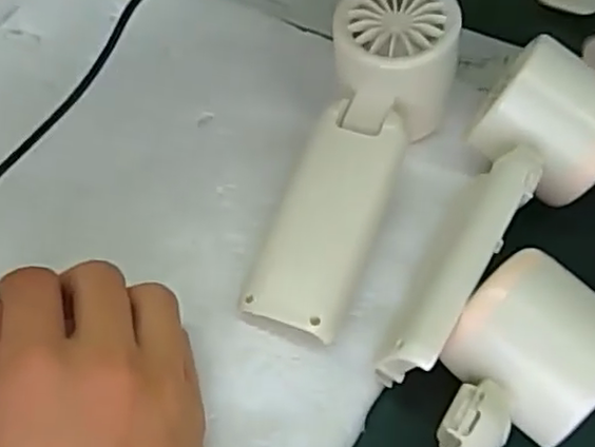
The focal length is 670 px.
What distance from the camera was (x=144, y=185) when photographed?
314 millimetres

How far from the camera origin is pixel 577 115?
0.287 metres

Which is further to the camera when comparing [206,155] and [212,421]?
[206,155]

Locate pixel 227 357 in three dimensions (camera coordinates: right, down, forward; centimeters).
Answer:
(-2.8, 5.5, 26.5)

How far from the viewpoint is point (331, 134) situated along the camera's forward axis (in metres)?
0.291

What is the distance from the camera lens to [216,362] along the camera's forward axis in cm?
26.5

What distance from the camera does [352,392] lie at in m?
0.256

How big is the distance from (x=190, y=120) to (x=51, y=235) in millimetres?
90

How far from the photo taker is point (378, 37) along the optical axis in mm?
298

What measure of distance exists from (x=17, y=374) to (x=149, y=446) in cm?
4.5

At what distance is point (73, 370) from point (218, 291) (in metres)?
0.088

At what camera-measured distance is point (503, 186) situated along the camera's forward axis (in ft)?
0.866

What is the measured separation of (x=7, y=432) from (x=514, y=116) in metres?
0.225

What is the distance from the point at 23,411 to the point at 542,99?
0.231m

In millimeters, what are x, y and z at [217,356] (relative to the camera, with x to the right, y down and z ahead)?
(-32, 55, 266)

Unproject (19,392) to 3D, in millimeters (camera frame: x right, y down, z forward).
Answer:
(-83, 52, 199)

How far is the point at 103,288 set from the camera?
0.787ft

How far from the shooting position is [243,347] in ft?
0.876

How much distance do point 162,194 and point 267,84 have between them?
8.5 centimetres
